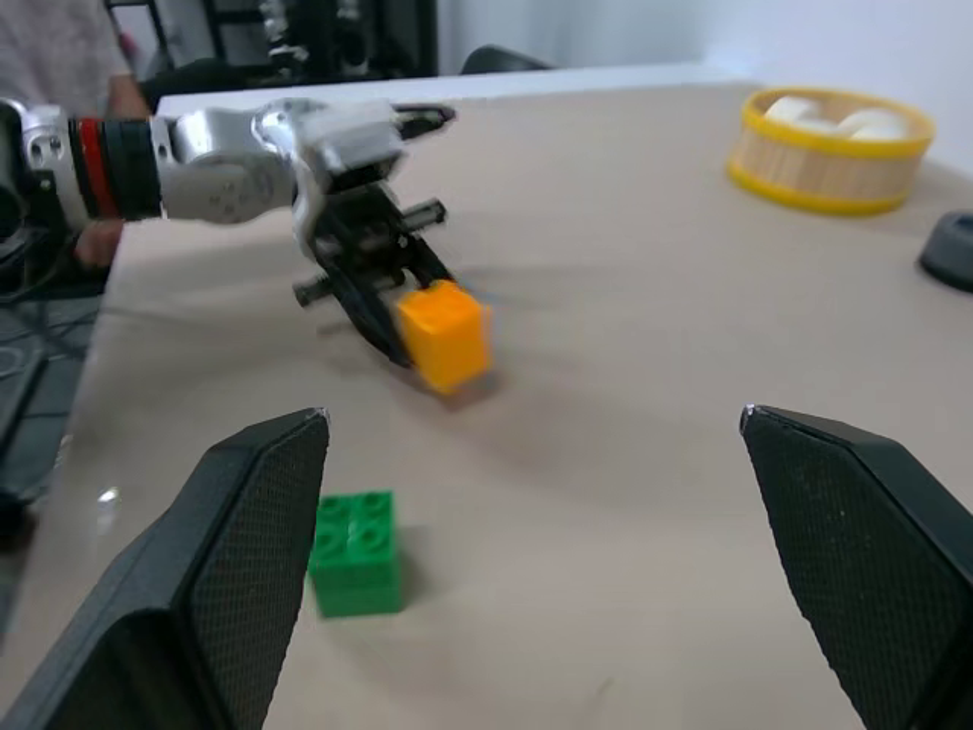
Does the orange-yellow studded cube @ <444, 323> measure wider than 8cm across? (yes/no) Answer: No.
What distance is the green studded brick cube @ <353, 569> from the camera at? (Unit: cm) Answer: Roughly 21.2cm.
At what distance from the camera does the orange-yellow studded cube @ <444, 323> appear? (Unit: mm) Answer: Roughly 296mm.
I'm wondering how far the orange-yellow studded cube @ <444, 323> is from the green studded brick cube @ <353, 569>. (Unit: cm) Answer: Roughly 12.8cm.
